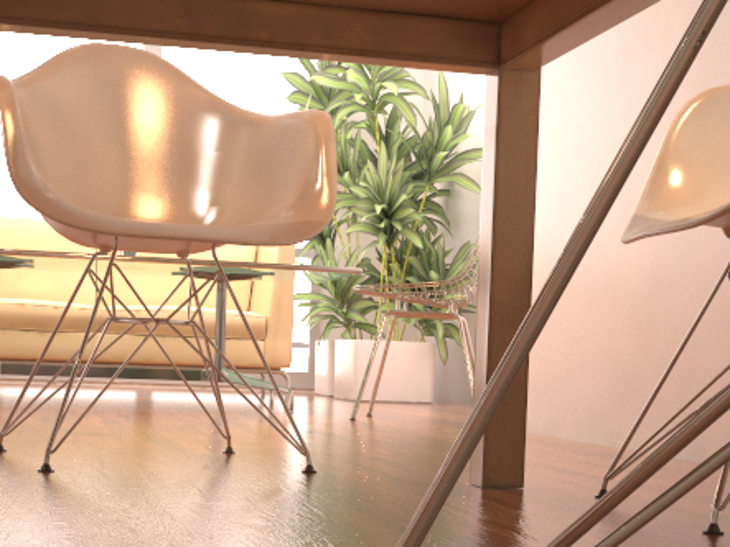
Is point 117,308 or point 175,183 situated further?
point 117,308

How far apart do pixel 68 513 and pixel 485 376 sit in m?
0.86

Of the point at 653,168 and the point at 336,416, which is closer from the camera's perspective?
the point at 653,168

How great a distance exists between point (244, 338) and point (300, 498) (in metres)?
4.70

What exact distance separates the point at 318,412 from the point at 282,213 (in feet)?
9.52

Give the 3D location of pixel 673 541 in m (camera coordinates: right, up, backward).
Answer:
(0.38, -0.33, -1.78)

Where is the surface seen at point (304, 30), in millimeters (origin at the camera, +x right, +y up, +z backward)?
(-97, 390, -2430)

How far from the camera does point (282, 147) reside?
2960 mm

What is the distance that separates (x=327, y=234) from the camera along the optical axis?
26.8 feet

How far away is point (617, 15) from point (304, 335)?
22.2 ft

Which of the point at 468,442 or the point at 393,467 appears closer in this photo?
the point at 468,442

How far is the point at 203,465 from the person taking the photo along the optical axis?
2.74 m

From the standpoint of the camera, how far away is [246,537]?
167 centimetres

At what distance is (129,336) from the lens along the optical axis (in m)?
6.72

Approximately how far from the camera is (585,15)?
2106 millimetres

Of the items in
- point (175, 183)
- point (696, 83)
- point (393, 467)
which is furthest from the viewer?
point (696, 83)

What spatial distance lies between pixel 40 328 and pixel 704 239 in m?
3.93

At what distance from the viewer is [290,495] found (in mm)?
2211

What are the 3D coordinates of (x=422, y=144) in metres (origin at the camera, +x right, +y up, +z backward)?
(0.28, 0.62, -7.20)

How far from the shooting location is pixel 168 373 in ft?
19.3

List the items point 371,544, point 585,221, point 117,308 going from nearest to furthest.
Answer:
point 585,221
point 371,544
point 117,308

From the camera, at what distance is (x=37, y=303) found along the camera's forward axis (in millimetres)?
6645

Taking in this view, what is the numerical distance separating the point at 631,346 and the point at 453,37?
5.11 feet
